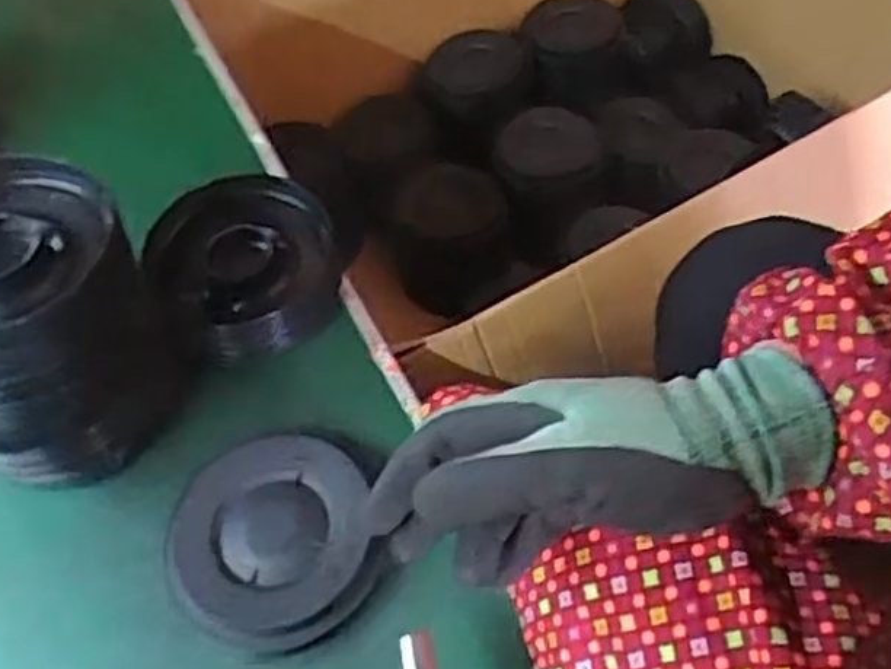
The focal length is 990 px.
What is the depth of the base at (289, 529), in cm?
55.1
